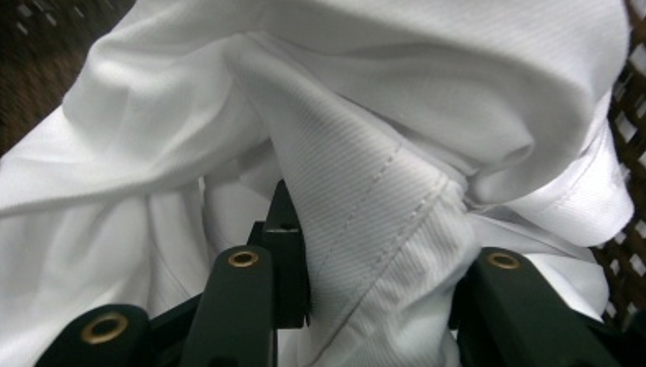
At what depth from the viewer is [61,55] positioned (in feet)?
0.77

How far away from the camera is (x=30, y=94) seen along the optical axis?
22.6 cm

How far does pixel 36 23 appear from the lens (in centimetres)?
23.3

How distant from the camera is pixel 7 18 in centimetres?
23.0

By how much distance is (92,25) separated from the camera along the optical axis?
0.775 feet

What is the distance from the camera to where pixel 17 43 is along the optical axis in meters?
0.23

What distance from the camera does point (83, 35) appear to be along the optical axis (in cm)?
23.6

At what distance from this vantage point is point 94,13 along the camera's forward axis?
0.23 metres
